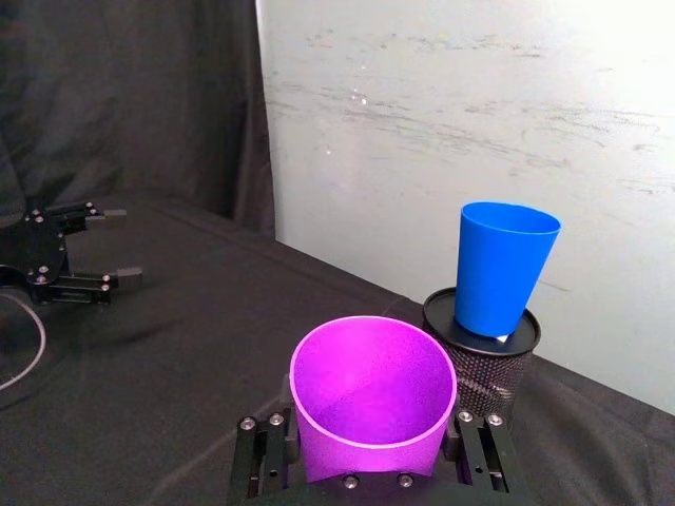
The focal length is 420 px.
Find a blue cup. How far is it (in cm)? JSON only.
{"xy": [507, 239], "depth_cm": 24.7}
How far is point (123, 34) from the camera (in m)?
0.708
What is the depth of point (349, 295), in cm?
50.5
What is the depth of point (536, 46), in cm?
56.5
